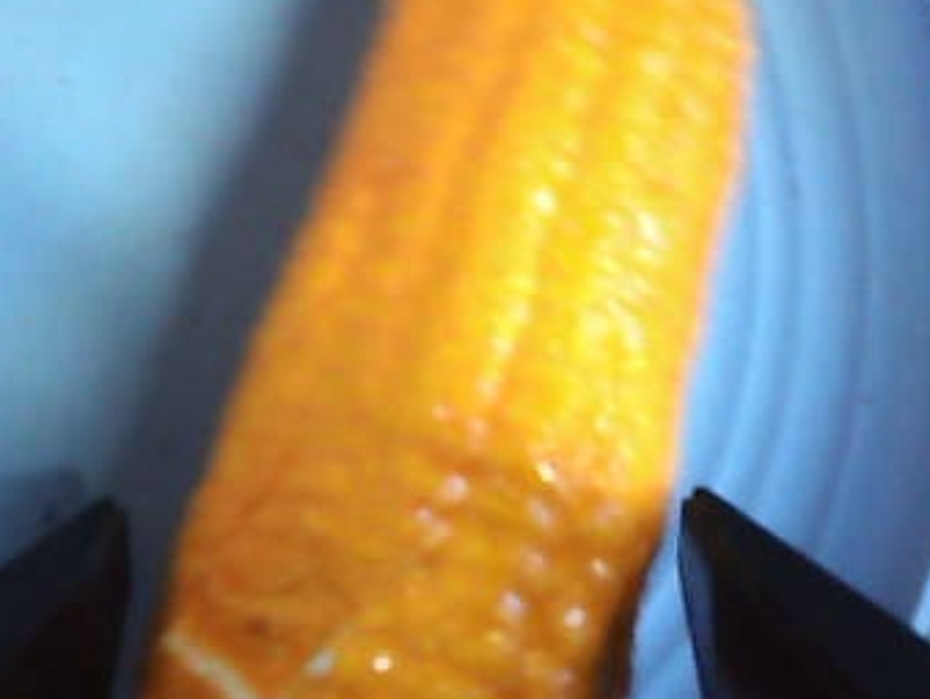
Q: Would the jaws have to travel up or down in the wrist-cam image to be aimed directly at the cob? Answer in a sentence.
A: To face the cob head-on, the arm should shift in its camera frame up.
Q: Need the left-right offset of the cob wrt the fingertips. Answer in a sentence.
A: The lateral move that lines the hand up with the cob is 0.2 in right.
